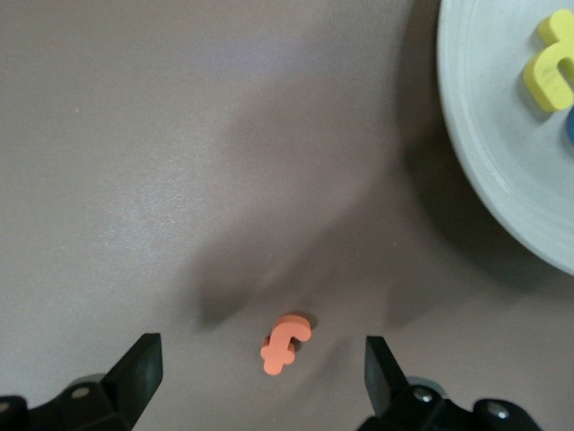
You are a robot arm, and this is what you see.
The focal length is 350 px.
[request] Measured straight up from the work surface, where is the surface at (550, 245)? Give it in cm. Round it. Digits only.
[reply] 2
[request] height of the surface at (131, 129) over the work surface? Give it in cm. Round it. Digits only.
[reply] 0
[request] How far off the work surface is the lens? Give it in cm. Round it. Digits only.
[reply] 16
